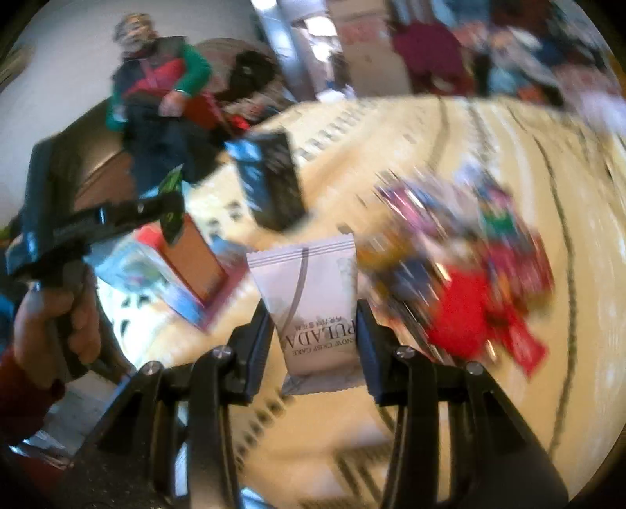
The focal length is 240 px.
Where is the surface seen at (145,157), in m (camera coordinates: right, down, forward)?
(-0.667, -0.373, 0.761)

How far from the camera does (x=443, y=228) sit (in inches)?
12.94

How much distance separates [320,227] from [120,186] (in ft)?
4.419

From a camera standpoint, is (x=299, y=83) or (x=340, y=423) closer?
(x=340, y=423)

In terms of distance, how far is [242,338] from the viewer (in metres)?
0.088

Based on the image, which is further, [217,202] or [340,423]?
[217,202]

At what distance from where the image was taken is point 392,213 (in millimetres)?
421

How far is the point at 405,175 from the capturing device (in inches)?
19.45

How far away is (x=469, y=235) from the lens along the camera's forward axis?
31.7cm

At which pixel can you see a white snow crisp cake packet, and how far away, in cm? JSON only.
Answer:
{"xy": [313, 300], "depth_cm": 10.8}

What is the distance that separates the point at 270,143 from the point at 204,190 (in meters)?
0.478

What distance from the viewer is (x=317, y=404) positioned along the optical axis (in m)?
0.227

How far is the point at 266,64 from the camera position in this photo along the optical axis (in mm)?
1806

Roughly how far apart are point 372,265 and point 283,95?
2242 mm

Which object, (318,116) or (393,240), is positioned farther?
(318,116)

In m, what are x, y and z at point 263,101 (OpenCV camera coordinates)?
(-0.411, -1.318, 1.832)

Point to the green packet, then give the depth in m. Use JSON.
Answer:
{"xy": [173, 185], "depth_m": 0.174}

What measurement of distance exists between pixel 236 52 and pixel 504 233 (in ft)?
8.960

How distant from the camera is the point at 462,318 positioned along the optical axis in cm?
20.9

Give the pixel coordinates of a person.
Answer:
(155, 89)
